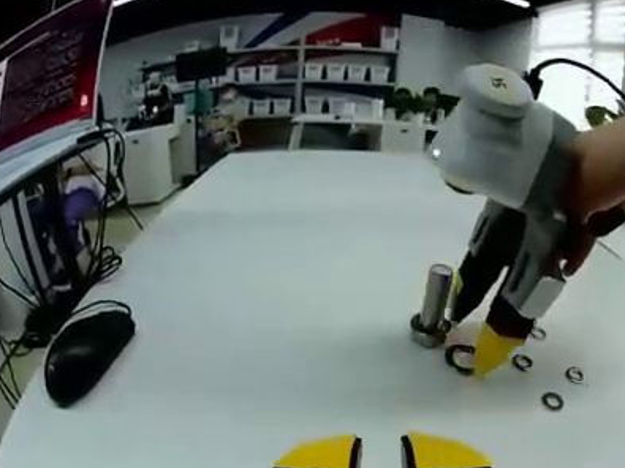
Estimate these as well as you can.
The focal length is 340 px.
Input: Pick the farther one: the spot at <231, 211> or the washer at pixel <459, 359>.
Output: spot at <231, 211>
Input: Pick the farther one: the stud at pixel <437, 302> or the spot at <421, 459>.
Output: stud at pixel <437, 302>
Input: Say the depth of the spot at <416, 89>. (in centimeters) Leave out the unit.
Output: 481.9
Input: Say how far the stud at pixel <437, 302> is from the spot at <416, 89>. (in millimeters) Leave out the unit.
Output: 5377
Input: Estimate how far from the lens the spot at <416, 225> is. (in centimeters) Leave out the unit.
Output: 50.6
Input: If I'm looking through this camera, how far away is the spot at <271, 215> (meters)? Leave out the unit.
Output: 0.546
